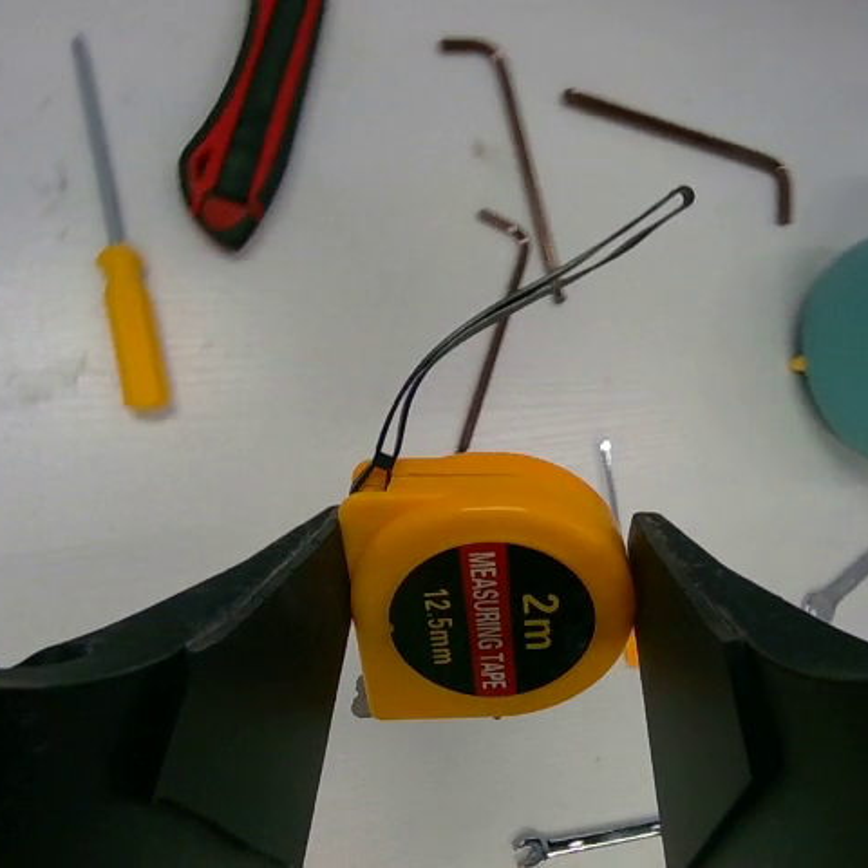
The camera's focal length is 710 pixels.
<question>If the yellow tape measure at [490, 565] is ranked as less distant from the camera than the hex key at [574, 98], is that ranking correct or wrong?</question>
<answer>Correct.</answer>
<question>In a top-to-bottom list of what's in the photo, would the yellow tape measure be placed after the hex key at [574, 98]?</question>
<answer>Yes.</answer>
